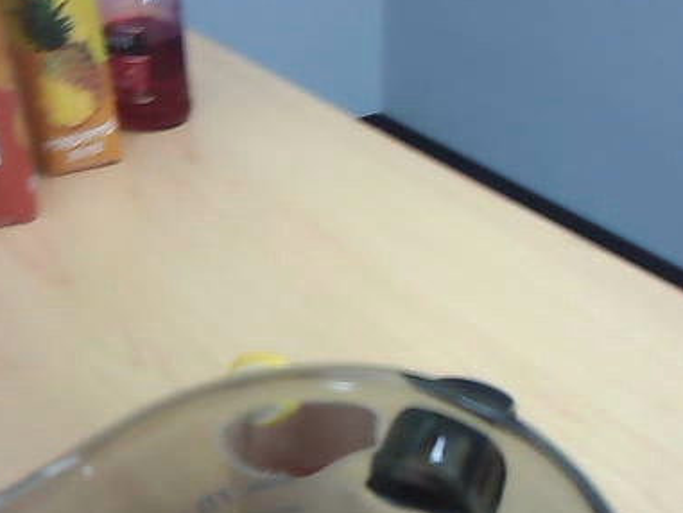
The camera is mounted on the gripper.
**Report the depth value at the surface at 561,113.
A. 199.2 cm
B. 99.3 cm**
A. 199.2 cm

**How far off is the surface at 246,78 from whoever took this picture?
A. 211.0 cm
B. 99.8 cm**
B. 99.8 cm

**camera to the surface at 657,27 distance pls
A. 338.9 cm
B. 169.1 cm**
B. 169.1 cm

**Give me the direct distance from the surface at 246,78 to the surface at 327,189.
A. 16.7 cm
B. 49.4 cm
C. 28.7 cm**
C. 28.7 cm

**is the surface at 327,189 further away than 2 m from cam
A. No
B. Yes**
A. No

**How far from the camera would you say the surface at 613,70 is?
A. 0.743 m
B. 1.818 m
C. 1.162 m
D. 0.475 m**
B. 1.818 m

